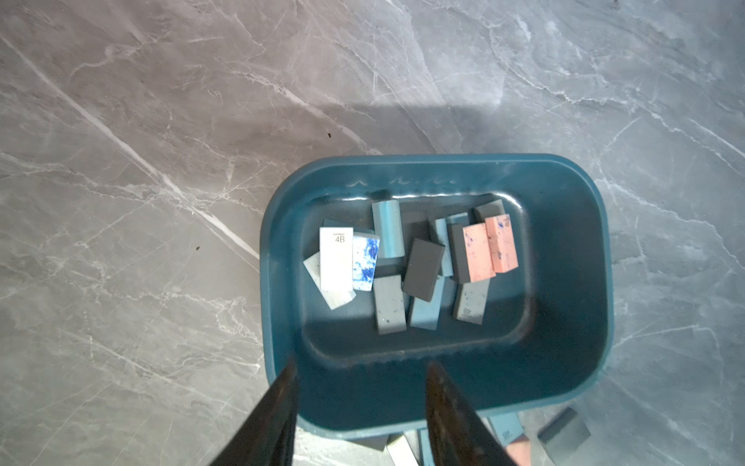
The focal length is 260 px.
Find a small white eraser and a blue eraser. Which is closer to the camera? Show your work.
Small white eraser: at (335, 238), depth ≈ 19.1 cm
Blue eraser: at (386, 211), depth ≈ 21.3 cm
Depths: 19.1 < 21.3
Closer: small white eraser
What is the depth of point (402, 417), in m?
0.170
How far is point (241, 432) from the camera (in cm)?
6.5
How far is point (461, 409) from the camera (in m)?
0.071
